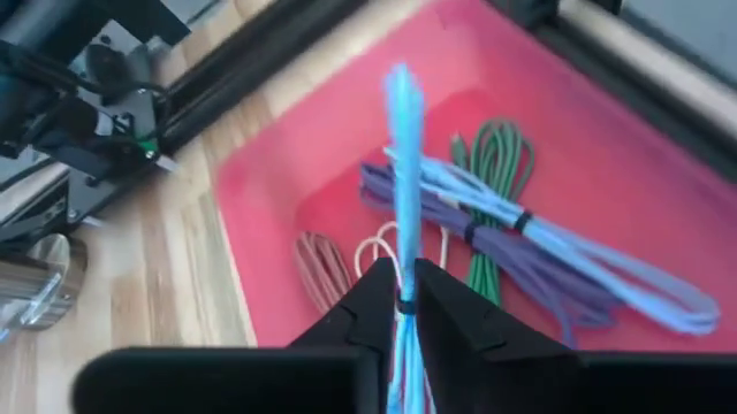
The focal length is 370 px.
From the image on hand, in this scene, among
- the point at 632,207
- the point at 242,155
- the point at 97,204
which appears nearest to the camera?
the point at 632,207

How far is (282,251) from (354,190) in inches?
2.51

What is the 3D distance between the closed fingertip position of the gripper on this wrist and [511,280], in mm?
106

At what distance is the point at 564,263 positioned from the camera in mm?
172

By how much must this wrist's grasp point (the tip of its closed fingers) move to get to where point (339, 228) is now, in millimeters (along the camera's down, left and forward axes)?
(-6, 32, 148)

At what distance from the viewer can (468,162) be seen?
22.9cm

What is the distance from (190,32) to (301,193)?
305mm

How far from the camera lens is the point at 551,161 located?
8.36 inches

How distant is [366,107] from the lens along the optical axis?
0.248 metres

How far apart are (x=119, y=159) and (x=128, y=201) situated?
0.045 m

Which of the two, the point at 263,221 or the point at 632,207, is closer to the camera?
the point at 632,207

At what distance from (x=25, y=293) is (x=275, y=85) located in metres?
0.308

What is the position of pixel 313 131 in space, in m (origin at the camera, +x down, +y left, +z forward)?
(-0.051, 0.037, 0.246)

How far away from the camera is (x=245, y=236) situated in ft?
0.725

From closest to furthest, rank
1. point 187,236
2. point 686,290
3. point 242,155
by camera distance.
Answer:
point 686,290, point 242,155, point 187,236

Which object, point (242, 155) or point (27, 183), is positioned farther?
point (27, 183)

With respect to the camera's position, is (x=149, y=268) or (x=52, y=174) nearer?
(x=149, y=268)

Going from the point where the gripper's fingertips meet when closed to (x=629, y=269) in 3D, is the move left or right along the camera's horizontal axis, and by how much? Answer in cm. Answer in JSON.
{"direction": "right", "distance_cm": 10.4}

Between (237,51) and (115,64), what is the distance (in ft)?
0.536

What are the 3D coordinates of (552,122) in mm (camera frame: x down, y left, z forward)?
(-50, -105, 215)

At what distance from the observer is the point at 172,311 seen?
0.297m

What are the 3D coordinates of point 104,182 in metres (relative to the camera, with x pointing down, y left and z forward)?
(-0.028, 0.264, 0.370)

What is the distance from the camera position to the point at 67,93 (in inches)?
12.68

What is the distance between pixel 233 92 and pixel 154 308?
207 millimetres

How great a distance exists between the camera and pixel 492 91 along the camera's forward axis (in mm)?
241

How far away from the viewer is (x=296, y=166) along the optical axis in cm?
25.6

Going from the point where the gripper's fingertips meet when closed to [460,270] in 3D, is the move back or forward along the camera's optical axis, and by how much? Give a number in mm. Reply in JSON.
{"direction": "forward", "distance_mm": 100}
